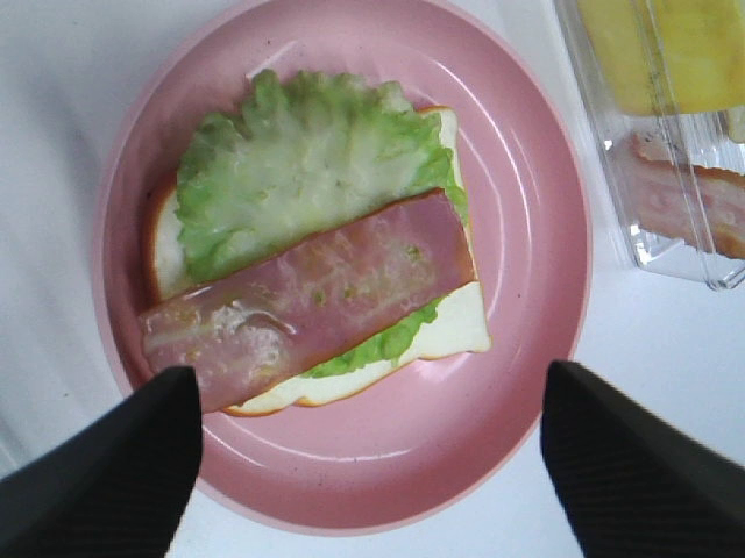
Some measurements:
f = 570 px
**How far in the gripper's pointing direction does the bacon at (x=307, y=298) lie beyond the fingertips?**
8.4cm along the approach axis.

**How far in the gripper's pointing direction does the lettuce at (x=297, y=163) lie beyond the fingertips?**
10.2cm along the approach axis.

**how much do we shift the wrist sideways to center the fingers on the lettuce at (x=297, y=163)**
That's 2.5cm to the left.

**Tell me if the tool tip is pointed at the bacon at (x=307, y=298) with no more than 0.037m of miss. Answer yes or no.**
Yes.

